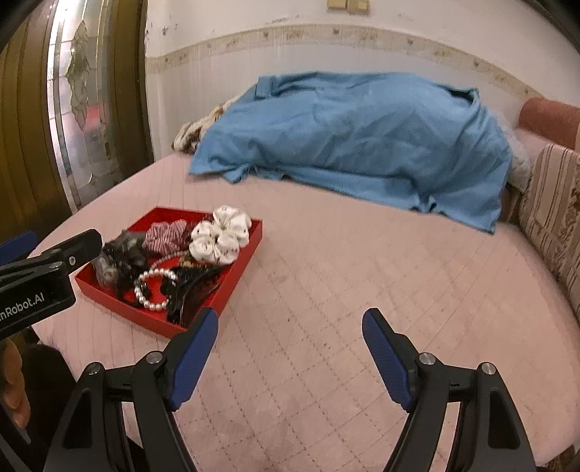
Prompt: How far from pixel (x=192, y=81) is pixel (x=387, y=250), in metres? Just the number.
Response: 1.168

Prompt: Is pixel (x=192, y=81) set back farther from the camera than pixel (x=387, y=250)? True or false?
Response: true

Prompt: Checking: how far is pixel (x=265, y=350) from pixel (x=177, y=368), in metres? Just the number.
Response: 0.178

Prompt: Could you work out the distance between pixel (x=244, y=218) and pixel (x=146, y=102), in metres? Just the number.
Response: 1.165

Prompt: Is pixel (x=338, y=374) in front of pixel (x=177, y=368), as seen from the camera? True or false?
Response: false

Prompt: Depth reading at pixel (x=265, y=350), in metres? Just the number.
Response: 0.225

